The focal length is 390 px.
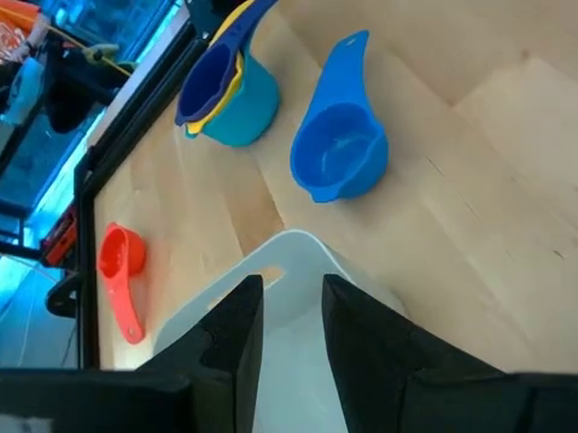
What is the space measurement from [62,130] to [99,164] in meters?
2.036

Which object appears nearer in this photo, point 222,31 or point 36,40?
point 222,31

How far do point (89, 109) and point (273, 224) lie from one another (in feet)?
7.148

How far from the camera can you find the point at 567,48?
0.223 m

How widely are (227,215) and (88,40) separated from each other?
7.175ft

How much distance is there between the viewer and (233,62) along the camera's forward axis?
32.2 cm

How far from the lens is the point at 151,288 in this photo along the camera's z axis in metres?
0.408

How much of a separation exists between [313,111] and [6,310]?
4.278 meters

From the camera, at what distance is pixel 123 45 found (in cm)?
279.4

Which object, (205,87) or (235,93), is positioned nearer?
(235,93)

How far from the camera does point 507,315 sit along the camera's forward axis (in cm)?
20.1

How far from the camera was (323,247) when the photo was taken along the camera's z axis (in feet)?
0.599

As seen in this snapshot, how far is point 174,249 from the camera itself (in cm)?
40.5

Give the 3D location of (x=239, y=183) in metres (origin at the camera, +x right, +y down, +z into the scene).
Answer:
(-0.047, -0.031, 0.367)

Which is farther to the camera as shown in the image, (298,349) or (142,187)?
(142,187)

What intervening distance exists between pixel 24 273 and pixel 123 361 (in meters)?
3.782

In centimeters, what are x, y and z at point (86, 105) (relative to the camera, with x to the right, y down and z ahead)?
(-112.1, -61.5, 206.5)

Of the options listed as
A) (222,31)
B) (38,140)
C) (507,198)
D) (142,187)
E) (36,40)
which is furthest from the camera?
(38,140)

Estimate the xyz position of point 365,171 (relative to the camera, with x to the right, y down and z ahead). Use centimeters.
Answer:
(4.7, -2.8, 25.2)

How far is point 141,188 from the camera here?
49.5 cm

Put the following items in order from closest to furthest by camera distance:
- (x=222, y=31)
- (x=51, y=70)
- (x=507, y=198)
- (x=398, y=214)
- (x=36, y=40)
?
(x=507, y=198) → (x=398, y=214) → (x=222, y=31) → (x=51, y=70) → (x=36, y=40)

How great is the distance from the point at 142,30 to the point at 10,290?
8.856 ft

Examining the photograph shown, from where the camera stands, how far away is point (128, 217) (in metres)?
0.496
